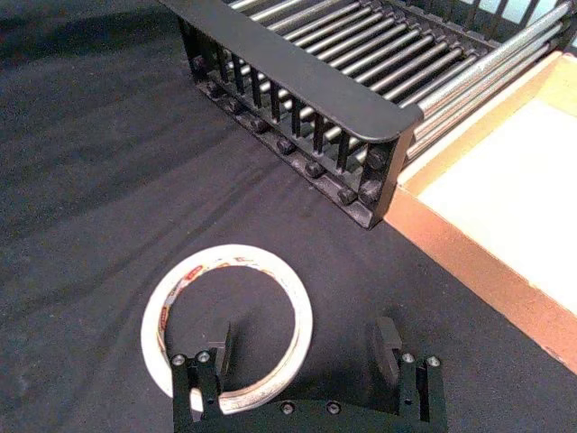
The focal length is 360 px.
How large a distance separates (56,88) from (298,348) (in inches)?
13.13

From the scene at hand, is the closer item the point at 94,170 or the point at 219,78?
the point at 94,170

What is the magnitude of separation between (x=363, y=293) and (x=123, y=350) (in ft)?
0.456

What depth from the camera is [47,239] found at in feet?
0.778

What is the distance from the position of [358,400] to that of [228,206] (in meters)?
0.146

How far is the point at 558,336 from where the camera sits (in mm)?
175

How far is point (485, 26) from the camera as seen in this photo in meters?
0.329

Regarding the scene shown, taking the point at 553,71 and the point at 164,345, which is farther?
the point at 553,71

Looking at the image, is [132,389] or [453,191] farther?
[453,191]

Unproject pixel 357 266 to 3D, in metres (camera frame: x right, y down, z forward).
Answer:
(0.041, 0.028, 0.219)

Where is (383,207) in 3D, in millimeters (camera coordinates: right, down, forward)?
(58, -9, 220)

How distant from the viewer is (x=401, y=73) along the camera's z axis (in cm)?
31.2

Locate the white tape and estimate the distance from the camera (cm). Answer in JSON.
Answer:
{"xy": [179, 286], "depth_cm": 21.2}

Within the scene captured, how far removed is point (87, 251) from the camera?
0.757ft

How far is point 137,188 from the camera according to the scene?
0.856 ft

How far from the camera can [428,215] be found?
20.0cm

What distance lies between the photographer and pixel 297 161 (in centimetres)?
26.6

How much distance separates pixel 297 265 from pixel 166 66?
0.258 metres
